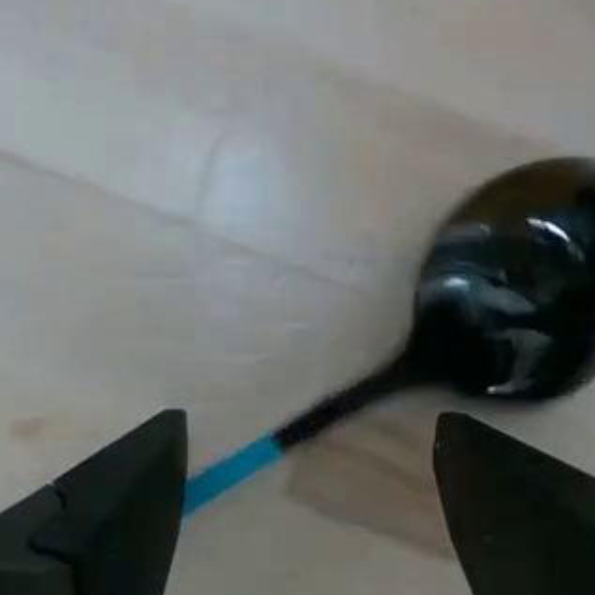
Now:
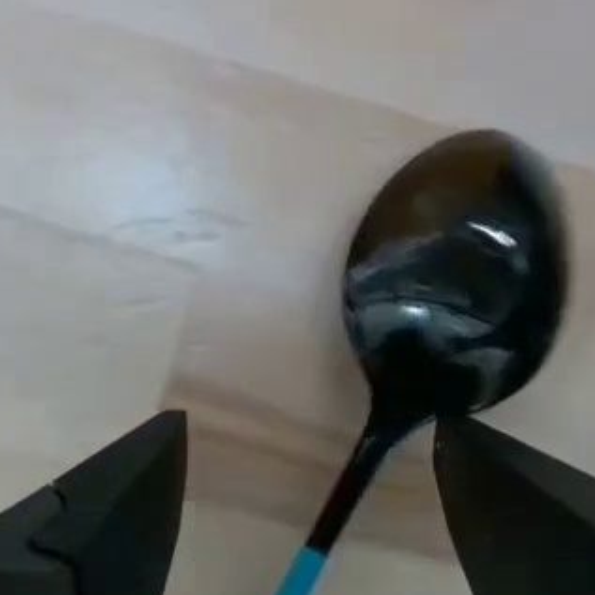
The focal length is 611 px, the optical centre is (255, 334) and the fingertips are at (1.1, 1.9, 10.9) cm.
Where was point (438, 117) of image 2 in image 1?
[570, 147]
